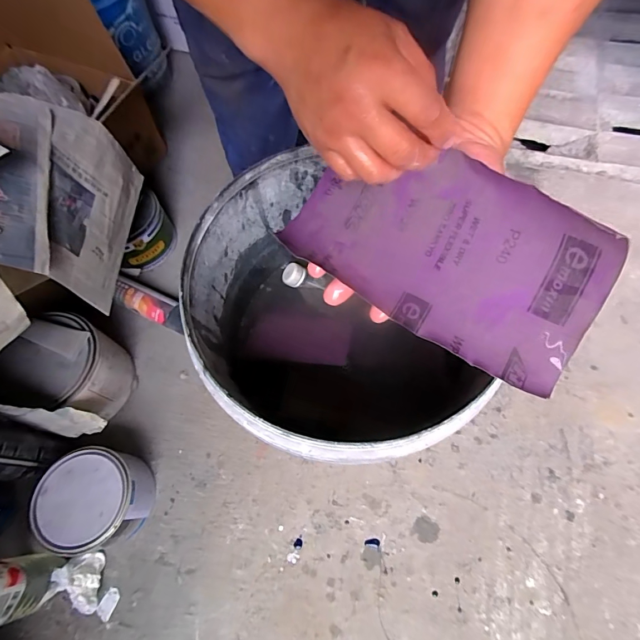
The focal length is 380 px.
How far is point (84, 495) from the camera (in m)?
0.51
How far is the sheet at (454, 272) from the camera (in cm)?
27.0
